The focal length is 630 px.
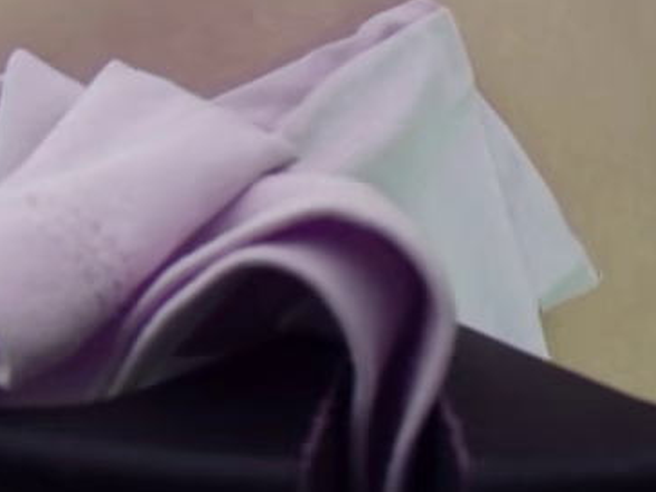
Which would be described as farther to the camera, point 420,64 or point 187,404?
point 420,64

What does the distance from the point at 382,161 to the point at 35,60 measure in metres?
0.166

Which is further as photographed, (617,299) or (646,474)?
(617,299)

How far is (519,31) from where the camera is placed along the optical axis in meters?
0.391

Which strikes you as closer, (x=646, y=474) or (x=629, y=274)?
(x=646, y=474)

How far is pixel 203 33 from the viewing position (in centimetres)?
27.8

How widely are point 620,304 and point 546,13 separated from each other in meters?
0.216

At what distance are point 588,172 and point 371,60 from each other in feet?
0.606

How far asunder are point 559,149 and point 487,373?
352mm

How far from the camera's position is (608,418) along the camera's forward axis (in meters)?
0.051

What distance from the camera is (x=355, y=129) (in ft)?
0.972

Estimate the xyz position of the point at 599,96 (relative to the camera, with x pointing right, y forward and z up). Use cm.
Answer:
(20.0, 42.2, 10.7)

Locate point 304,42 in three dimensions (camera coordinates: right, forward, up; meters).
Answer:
(-0.013, 0.305, 0.102)

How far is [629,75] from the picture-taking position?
1.479 ft

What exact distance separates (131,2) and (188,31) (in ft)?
0.102

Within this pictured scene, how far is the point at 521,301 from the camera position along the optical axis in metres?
0.327

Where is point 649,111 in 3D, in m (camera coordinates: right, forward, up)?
(0.264, 0.457, 0.106)

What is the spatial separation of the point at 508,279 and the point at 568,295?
0.064 metres

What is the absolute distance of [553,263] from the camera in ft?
1.146

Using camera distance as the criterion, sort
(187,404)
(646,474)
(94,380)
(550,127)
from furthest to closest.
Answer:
(550,127), (94,380), (187,404), (646,474)

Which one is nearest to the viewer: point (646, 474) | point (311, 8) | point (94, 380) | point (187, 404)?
point (646, 474)

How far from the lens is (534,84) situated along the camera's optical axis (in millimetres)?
386

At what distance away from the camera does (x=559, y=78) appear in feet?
1.315
